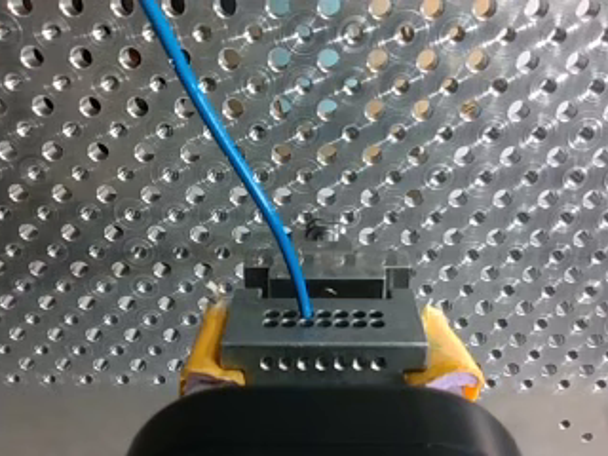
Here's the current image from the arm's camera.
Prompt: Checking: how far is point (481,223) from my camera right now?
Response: 0.267 meters.

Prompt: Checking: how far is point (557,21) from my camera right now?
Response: 0.226 meters.

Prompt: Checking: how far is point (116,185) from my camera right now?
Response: 0.263 meters.

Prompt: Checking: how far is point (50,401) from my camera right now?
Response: 0.325 meters.

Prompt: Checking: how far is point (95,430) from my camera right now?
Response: 0.335 meters.

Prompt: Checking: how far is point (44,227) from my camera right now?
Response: 0.274 meters.

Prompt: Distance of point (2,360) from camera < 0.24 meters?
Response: No.

